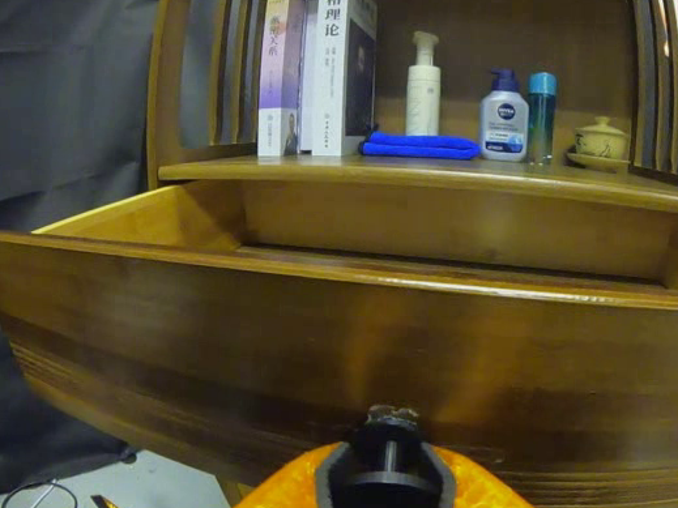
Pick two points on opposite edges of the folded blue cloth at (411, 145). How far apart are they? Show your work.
Real span ≈ 13.6 cm
Opposite edges: (362, 143), (479, 150)
Span in the image = √((479 − 362)² + (150 − 143)²) = 117 px
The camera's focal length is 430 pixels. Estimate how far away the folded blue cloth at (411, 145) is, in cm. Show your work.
Distance from the camera = focal length × real span ÷ span in the image = 430 × 13.6 ÷ 117 = 50.0 cm
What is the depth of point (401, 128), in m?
0.617
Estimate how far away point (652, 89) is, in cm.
47.9
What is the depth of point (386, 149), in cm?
46.9
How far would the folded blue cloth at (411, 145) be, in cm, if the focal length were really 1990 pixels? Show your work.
Distance from the camera = focal length × real span ÷ span in the image = 1990 × 13.6 ÷ 117 = 231.3 cm
